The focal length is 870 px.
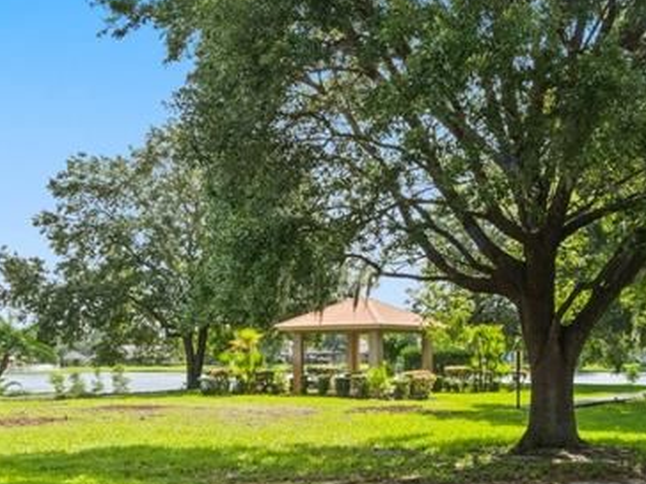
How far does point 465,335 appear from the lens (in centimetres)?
2959

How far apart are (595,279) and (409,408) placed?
31.7 ft

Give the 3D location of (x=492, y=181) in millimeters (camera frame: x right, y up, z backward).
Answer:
(2414, 828, -12173)

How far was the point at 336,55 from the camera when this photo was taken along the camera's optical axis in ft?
35.9

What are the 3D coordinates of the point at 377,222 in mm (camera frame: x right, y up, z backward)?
(807, 247, -12388)

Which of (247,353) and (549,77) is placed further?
(247,353)

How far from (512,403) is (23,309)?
67.3 feet

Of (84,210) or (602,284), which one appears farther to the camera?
(84,210)

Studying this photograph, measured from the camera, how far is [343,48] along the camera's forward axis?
10.6 meters

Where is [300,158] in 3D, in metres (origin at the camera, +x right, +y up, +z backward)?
(-0.23, 1.04, -11.64)

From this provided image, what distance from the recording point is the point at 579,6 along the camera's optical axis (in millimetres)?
9073

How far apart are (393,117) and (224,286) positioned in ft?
11.6

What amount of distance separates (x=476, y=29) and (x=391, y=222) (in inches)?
176

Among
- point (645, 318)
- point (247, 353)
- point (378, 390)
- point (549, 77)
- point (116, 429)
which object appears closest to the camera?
point (549, 77)

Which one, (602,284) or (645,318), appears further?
(645,318)

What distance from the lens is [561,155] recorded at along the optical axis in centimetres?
915

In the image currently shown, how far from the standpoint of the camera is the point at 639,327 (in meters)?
24.8

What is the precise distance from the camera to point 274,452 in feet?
42.3

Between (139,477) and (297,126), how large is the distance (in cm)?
484

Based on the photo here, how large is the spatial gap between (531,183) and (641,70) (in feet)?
6.30

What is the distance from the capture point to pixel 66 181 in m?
36.2

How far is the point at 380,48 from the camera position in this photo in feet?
32.0

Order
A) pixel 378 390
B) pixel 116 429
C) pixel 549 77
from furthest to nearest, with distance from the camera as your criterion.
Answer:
pixel 378 390 > pixel 116 429 > pixel 549 77
